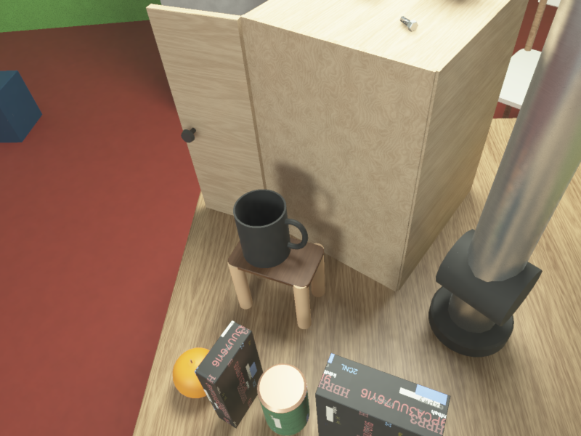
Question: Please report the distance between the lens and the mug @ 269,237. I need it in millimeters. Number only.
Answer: 727

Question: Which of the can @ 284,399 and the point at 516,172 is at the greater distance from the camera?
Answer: can @ 284,399

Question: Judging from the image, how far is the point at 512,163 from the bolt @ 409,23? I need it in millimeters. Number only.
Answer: 233

